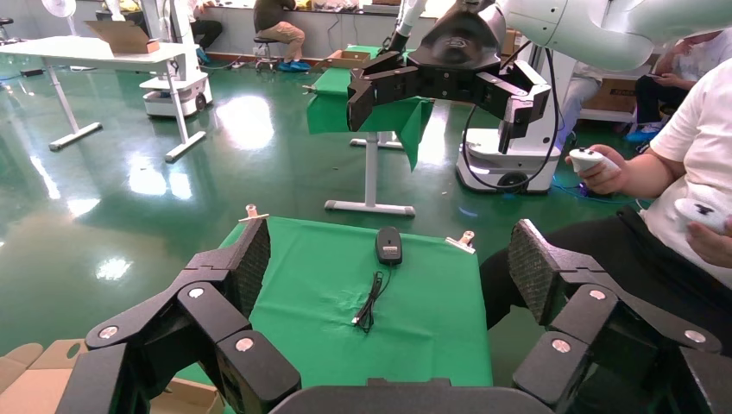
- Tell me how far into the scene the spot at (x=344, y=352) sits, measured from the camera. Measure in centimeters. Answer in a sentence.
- From the viewpoint of this photo, the spot at (x=344, y=352) is 66.4 centimeters away.
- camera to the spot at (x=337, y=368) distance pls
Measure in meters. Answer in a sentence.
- The range from the camera to the spot at (x=337, y=368) is 0.638 meters.
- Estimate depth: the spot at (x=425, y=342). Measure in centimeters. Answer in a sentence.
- From where the picture was taken, the spot at (x=425, y=342) is about 68.9 centimeters away.
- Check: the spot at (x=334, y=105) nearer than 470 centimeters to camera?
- Yes.
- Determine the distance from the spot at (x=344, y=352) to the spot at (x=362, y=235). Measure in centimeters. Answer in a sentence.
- Between the spot at (x=344, y=352) and the spot at (x=362, y=235), the distance is 34.0 centimeters.
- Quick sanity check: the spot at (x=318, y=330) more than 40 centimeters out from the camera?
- Yes.
